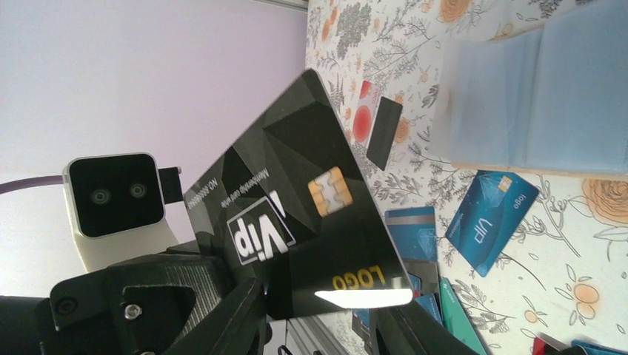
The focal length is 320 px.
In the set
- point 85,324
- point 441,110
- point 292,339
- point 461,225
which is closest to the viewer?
point 85,324

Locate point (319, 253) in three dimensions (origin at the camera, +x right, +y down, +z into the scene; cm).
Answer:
(0.1, 1.8, 7.7)

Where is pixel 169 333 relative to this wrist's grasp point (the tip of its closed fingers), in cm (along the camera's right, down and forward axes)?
(-6.7, 3.4, 4.6)

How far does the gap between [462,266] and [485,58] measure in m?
0.175

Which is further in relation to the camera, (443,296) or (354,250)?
(443,296)

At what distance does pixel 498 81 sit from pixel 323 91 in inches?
8.89

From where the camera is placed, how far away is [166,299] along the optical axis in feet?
0.476

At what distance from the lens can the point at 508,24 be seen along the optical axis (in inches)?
9.70

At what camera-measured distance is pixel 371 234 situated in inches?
2.62

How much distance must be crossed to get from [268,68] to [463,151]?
57.9 centimetres

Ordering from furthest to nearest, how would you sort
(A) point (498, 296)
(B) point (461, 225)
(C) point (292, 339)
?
(C) point (292, 339), (B) point (461, 225), (A) point (498, 296)

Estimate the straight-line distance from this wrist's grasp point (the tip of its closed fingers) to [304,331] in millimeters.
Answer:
641

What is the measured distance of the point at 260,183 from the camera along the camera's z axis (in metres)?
0.089

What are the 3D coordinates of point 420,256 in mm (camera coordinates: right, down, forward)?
(109, 79, 330)

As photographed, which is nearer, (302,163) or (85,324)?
(302,163)

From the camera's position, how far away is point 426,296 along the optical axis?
0.311m

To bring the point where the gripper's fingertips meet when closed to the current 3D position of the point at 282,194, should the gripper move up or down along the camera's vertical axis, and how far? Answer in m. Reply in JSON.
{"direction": "up", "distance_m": 0.030}

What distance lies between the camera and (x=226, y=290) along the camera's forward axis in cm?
10.6

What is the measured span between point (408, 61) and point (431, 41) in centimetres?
3.9

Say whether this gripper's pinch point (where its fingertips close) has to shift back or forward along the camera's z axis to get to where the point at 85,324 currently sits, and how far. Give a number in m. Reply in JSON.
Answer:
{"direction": "forward", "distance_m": 0.048}

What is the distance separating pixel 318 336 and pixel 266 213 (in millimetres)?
576

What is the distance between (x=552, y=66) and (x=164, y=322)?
10.24 inches

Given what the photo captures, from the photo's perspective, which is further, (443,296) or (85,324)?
(443,296)

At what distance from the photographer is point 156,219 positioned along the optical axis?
18.1cm

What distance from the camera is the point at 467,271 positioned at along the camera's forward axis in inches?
10.78

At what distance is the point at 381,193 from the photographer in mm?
411

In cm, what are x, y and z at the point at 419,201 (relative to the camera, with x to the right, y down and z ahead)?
(11.1, 2.3, 33.8)
